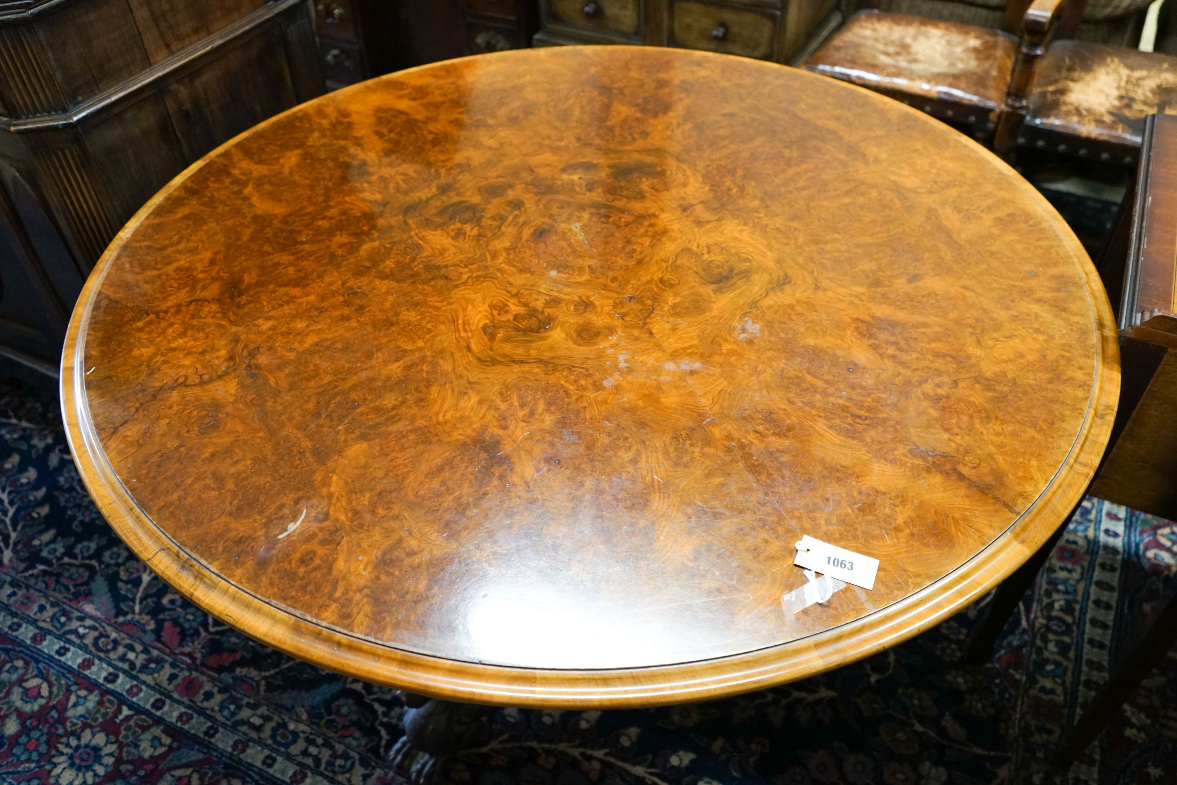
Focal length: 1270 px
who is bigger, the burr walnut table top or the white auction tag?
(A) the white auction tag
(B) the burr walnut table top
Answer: (B)
